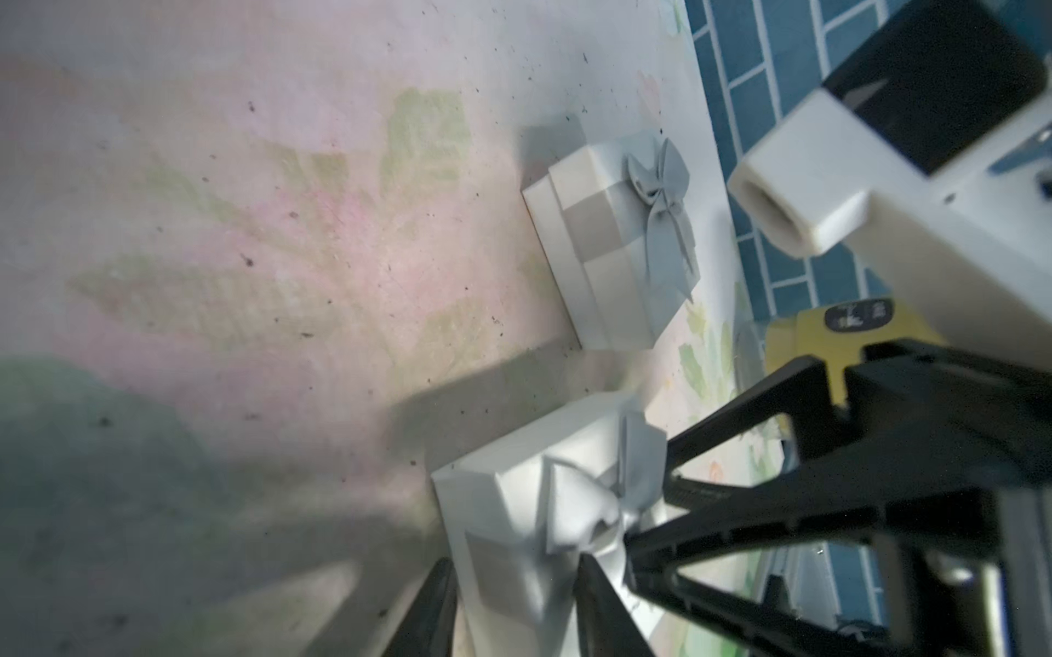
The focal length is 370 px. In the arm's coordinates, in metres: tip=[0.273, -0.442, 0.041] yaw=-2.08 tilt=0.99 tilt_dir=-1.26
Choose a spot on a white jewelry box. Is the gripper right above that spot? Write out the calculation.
White jewelry box: pixel (501, 546)
Where the gripper would land: (514, 561)
Offset right in the image ≈ -0.005 m
Offset up in the image ≈ 0.004 m
Image right, in the arm's axes = (cos(yaw), sin(yaw)) = (cos(-2.08), sin(-2.08)) = (-0.487, -0.873)
Image up, in the arm's axes = (-sin(yaw), cos(yaw)) = (0.873, -0.487)
Move = offset right × image right + offset up × image up = -0.005 × (-0.487, -0.873) + 0.004 × (0.873, -0.487) = (0.006, 0.002) m
New position = tip + move = (0.273, -0.442) + (0.006, 0.002) = (0.279, -0.440) m
Distance to move = √(0.006² + 0.002²) = 0.006 m
Lined up (within 0.02 m)? 0.006 < 0.02, so yes
